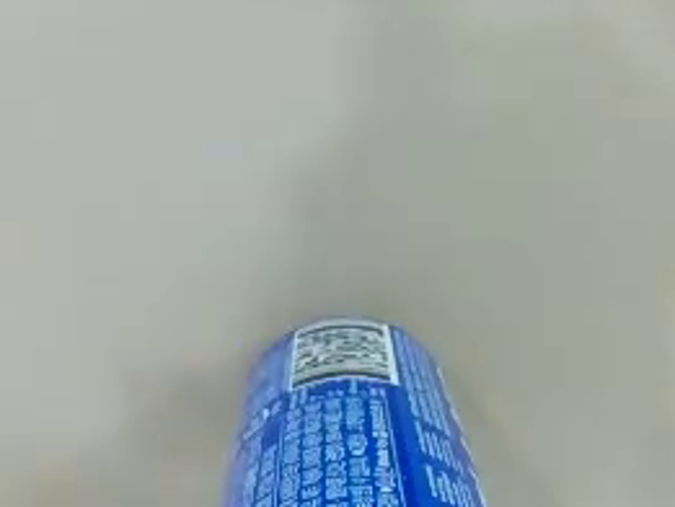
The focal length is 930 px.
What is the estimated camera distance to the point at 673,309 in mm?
240

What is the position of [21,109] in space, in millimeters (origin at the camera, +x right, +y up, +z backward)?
(-80, 38, -230)

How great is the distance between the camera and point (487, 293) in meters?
0.239

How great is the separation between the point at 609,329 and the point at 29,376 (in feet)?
0.514

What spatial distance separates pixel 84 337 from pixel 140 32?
0.081 metres

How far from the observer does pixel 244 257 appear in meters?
0.238

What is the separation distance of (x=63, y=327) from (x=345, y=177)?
0.275 feet

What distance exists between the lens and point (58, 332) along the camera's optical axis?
241 mm

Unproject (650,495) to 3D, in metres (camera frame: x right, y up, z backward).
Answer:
(0.090, -0.067, -0.250)

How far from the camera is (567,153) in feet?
0.763

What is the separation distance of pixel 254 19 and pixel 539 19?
2.76 inches

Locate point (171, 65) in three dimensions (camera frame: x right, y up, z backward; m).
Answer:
(-0.041, 0.047, -0.228)

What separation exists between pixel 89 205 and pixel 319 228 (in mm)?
59

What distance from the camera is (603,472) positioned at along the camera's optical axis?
249mm

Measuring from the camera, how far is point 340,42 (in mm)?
228

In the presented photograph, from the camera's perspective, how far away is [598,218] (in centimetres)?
23.6

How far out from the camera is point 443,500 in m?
0.144
